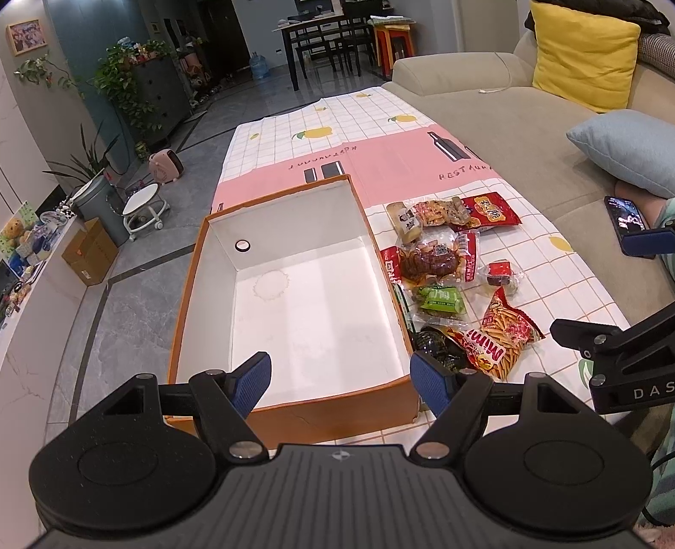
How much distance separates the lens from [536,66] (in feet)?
2.79

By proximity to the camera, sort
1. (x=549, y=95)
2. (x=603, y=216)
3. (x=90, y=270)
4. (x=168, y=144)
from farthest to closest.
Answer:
1. (x=168, y=144)
2. (x=90, y=270)
3. (x=549, y=95)
4. (x=603, y=216)

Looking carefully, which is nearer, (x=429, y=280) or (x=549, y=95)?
(x=429, y=280)

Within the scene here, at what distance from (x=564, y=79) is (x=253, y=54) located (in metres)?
4.75

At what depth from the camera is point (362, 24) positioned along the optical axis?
102.39 inches

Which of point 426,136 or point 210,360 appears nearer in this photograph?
point 210,360

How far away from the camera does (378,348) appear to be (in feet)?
1.19

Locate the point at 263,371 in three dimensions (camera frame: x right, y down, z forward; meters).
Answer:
(-0.030, 0.039, 0.123)

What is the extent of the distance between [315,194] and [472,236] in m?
0.20

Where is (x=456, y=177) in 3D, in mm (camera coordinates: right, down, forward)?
(224, -185, 555)

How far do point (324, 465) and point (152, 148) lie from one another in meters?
3.47

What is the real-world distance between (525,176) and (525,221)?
0.519 feet

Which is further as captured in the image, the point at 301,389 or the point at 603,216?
the point at 603,216

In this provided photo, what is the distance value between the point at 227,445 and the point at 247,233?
429mm

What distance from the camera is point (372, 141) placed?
2.395 feet

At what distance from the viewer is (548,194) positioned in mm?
486

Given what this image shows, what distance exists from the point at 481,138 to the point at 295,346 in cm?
63.7

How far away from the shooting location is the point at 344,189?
39.9 cm

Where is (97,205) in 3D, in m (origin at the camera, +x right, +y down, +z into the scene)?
(-1.311, -0.384, 1.345)

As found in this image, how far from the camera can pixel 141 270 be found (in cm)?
131.0

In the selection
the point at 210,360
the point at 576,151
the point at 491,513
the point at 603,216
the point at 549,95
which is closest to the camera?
the point at 491,513

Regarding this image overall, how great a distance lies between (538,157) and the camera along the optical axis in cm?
56.3

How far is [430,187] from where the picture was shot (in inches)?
21.73
